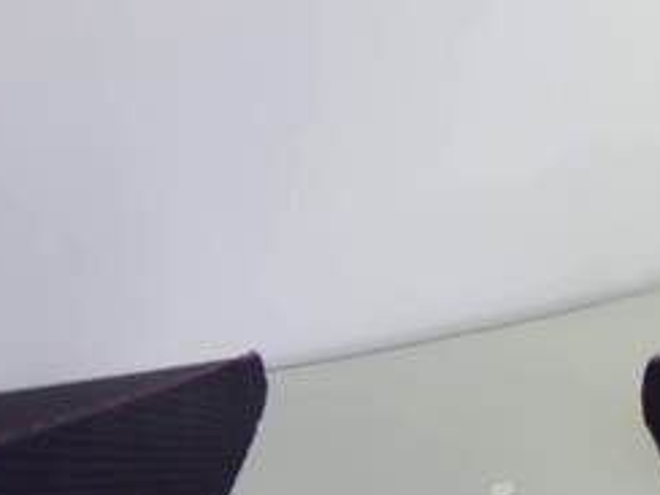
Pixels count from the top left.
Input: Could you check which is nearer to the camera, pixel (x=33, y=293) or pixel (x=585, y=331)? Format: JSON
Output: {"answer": "pixel (x=33, y=293)"}
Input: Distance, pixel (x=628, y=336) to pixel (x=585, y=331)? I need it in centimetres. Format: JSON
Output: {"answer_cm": 6.0}
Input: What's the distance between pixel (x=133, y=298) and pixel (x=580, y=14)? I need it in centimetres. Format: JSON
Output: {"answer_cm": 62.6}
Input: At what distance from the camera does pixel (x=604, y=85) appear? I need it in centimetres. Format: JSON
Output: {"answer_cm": 69.9}
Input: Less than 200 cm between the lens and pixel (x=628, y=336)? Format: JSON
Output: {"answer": true}
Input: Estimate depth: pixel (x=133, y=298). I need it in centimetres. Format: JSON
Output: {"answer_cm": 69.0}
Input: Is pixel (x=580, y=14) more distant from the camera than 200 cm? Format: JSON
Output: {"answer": false}
